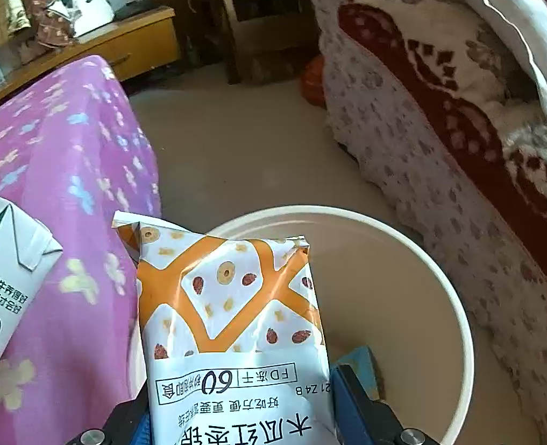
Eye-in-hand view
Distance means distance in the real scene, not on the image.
Going straight from the spot at pixel (144, 231) to the spot at pixel (322, 41) covers 831 millimeters.
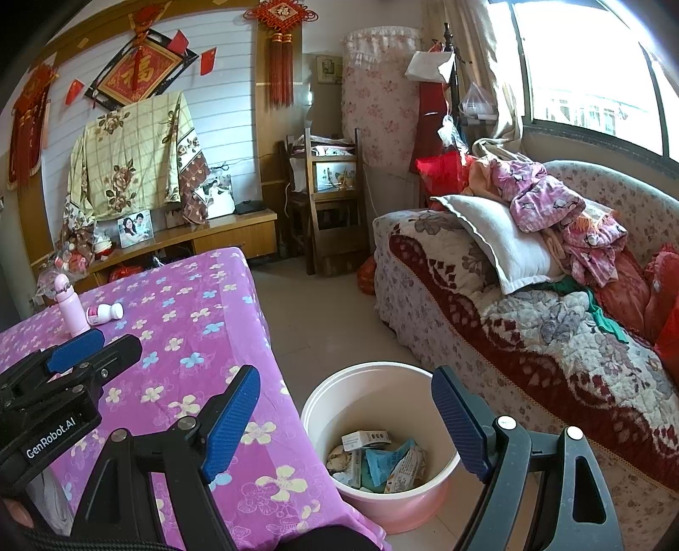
Going straight from the spot at pixel (470, 452) to the spot at pixel (402, 318) covers 938 millimeters.
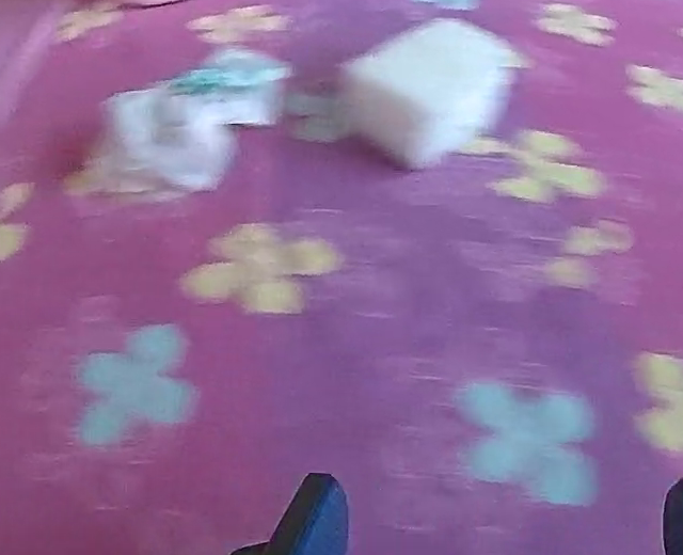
Going straight from the spot at pixel (496, 437) to the spot at pixel (68, 383) covers 126 millimeters.
